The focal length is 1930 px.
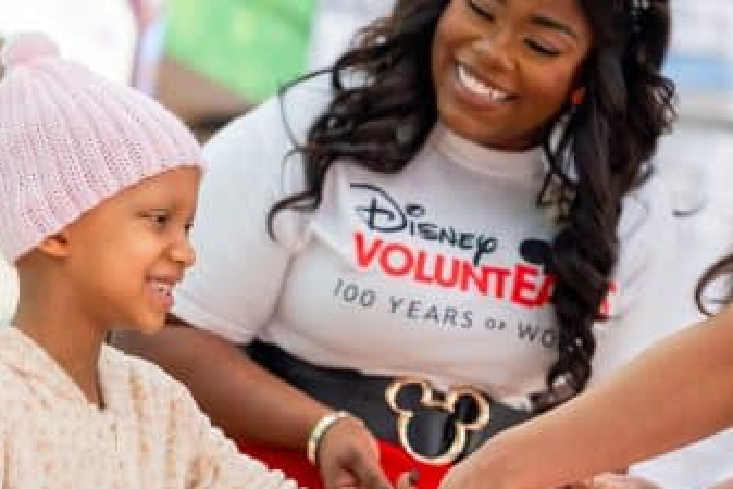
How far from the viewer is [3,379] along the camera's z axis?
154 centimetres

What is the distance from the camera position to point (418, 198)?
2074mm

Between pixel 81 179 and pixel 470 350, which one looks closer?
pixel 81 179

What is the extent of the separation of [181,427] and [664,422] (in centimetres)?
51

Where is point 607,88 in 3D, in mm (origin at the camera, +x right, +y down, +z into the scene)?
(262, -170, 2108)

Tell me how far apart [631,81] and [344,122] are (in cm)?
34

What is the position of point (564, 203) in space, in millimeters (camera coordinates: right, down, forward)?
(217, -45, 2125)

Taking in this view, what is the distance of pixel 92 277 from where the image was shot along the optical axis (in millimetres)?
1654

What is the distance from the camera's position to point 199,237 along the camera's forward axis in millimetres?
2061

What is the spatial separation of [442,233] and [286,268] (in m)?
0.17

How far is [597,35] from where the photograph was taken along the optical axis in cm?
209

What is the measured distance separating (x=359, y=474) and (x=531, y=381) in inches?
11.6

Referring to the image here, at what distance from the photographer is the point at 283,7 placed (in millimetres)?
11864

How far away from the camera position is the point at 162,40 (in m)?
10.4

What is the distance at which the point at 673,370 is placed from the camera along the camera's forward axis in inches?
53.4

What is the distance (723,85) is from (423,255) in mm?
8179

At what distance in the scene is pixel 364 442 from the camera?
6.16ft

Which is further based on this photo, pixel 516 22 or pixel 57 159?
pixel 516 22

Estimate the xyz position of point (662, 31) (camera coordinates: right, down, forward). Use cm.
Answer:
(34, -24, 221)

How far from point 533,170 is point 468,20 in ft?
0.61

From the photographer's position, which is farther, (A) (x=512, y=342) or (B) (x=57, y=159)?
(A) (x=512, y=342)
